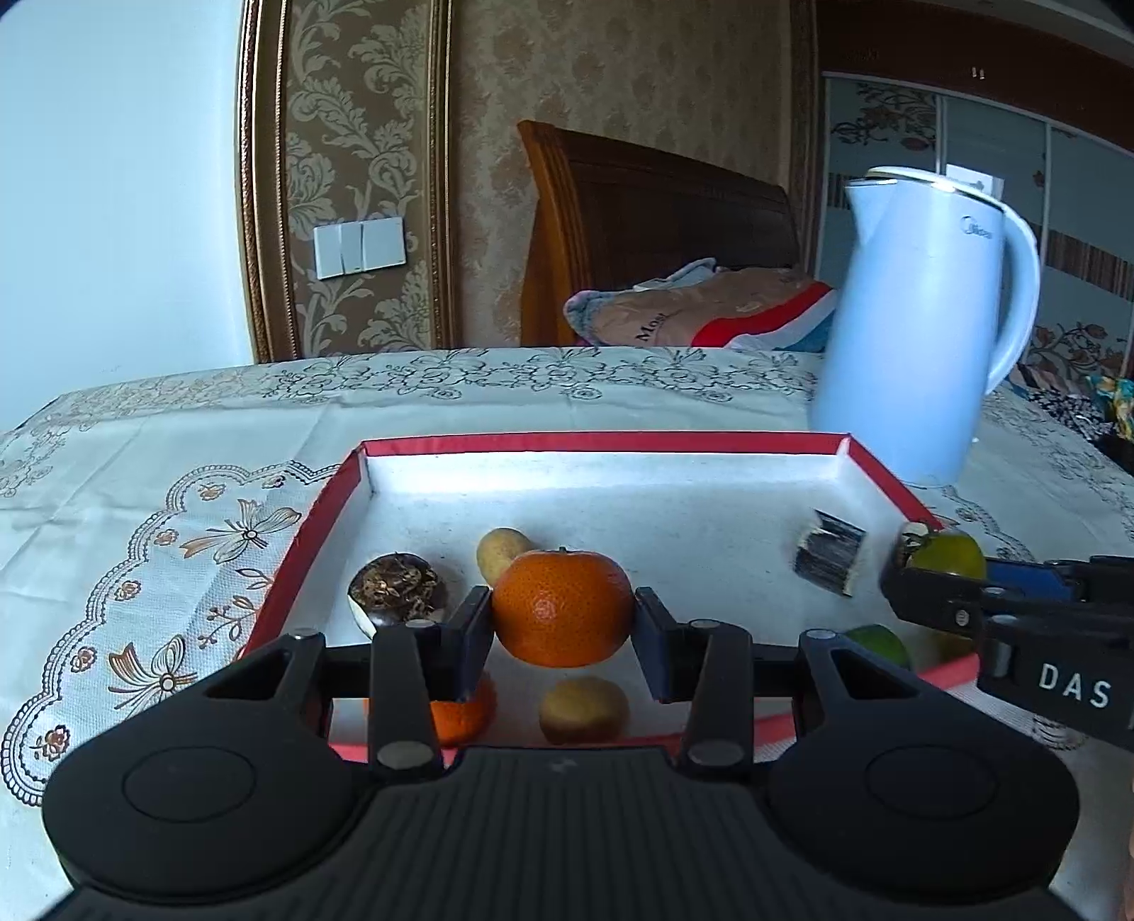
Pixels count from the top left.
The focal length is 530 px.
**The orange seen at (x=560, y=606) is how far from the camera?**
About 13.2 centimeters.

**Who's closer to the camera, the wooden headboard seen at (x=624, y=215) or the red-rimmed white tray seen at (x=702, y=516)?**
The red-rimmed white tray.

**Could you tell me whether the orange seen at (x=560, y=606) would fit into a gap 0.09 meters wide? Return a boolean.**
True

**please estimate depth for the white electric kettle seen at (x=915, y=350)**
About 31.0 centimeters.

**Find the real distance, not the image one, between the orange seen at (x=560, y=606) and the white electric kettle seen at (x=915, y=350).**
About 33.1 centimeters.

